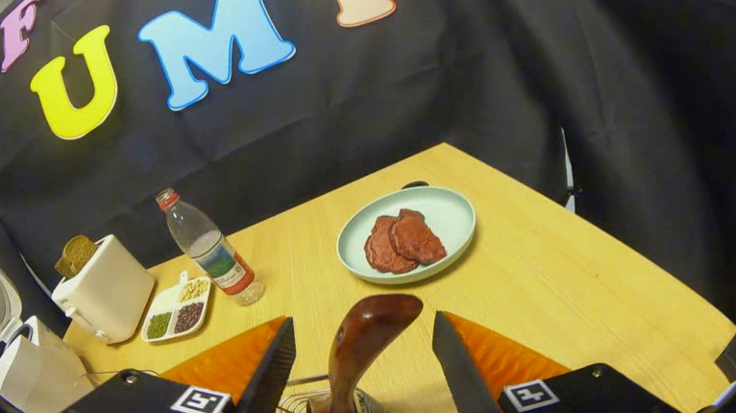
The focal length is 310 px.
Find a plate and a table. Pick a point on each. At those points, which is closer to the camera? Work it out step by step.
Plate: at (447, 208), depth ~ 43.8 cm
Table: at (558, 290), depth ~ 24.9 cm
Compare the depths: 24.9 < 43.8
Answer: table
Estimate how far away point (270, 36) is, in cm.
67.1
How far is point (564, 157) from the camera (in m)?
0.730
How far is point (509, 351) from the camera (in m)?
0.094
